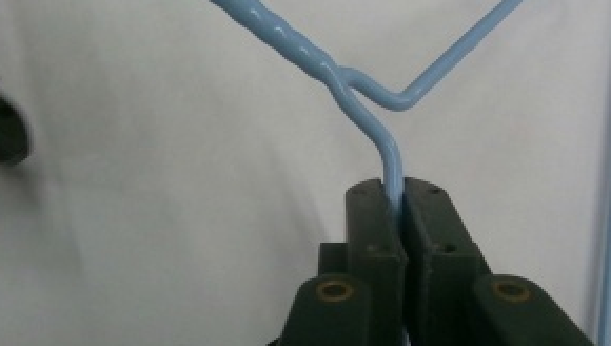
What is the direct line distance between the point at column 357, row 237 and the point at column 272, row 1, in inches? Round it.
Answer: Approx. 5 in
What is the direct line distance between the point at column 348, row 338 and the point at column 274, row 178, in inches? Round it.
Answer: Approx. 4 in
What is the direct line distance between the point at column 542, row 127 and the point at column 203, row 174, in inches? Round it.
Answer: Approx. 5 in
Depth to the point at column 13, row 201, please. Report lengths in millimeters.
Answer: Approx. 149 mm
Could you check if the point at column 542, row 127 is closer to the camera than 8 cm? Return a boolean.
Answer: False
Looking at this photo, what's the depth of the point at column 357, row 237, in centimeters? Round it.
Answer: Approx. 8 cm
